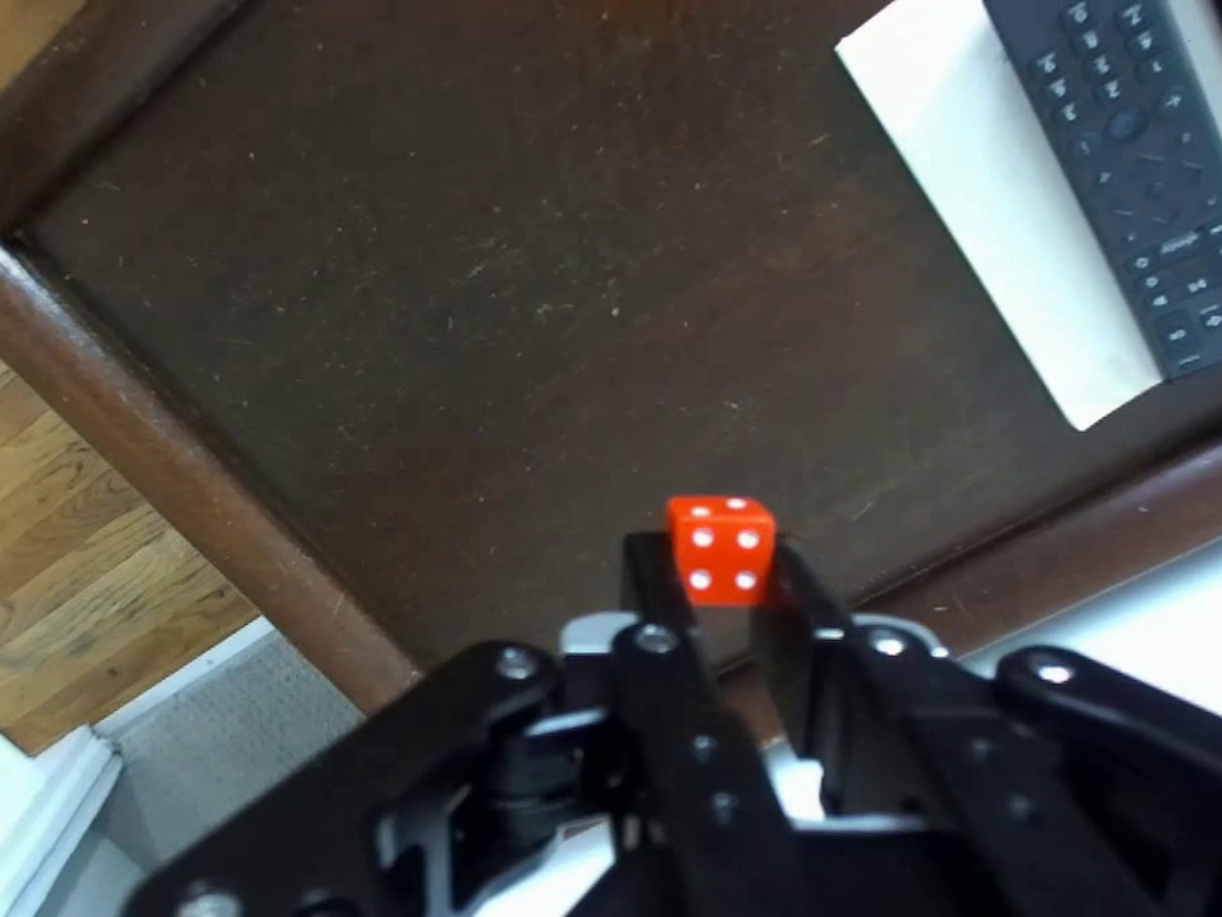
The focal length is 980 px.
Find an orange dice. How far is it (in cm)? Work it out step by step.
Pixel: (717, 524)
Opposite edges: (721, 496), (721, 604)
Span in pixels = 604 − 496 = 108 px
Real span ≈ 1.8 cm
Depth = focal length × real span ÷ span in pixels = 980 × 1.8 ÷ 108 = 16.3 cm
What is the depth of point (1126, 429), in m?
0.414
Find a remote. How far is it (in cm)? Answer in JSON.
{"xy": [1090, 48], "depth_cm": 32.0}
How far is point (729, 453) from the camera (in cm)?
43.7
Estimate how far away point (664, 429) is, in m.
0.435
